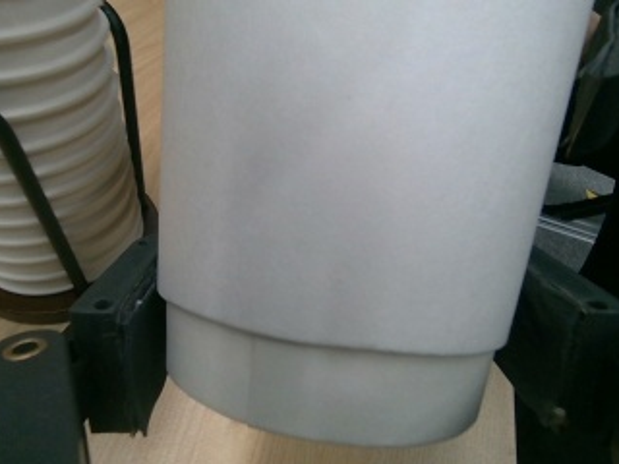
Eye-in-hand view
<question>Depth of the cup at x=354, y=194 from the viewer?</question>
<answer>Approx. 56 mm</answer>
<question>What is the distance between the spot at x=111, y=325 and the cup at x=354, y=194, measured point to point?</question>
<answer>Approx. 44 mm</answer>
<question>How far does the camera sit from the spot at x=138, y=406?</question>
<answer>Approx. 71 mm</answer>
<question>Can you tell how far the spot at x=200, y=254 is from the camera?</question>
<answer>Approx. 63 mm</answer>
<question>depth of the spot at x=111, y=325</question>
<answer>Approx. 65 mm</answer>
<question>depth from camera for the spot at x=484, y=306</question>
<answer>Approx. 65 mm</answer>
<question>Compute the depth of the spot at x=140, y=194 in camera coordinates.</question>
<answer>Approx. 239 mm</answer>
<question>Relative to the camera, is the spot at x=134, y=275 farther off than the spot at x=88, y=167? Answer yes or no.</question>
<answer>No</answer>
